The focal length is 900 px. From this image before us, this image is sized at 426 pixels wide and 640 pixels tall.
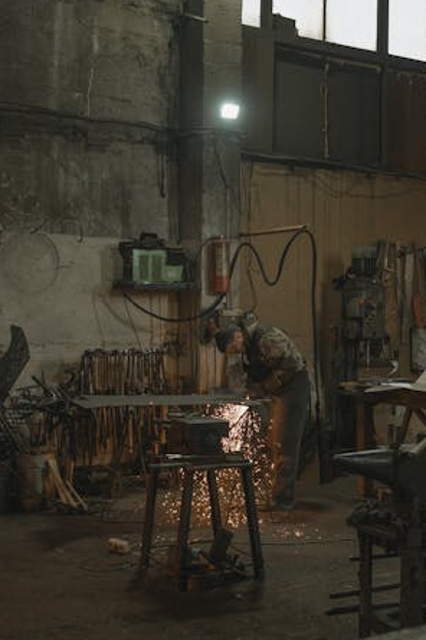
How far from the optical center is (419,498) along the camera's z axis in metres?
4.37

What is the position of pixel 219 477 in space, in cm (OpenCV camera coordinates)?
(6, 154, 874)

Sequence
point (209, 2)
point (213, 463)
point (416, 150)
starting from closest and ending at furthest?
point (213, 463) → point (209, 2) → point (416, 150)

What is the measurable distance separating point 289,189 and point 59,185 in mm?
2863

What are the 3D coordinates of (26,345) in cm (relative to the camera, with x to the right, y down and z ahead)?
(-183, 25, 880)

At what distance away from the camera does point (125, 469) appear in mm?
9265

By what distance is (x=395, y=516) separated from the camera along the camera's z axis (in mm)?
4407

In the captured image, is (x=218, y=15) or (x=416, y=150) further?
(x=416, y=150)

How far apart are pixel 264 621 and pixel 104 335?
473 centimetres

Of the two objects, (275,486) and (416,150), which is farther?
(416,150)

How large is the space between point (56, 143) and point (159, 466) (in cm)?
440

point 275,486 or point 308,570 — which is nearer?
point 308,570

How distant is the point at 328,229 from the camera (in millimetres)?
10769

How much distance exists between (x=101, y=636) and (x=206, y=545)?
6.65 ft

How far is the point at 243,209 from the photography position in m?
10.2

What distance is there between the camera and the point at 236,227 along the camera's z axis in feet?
32.2

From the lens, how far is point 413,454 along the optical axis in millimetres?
4289

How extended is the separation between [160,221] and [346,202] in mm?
2543

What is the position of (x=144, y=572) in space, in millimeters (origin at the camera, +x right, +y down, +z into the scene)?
(-455, 1680, 5947)

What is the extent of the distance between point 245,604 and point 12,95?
5.66 meters

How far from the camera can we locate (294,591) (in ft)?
18.4

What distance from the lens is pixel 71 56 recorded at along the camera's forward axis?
917cm

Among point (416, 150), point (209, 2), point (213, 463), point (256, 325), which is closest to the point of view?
point (213, 463)
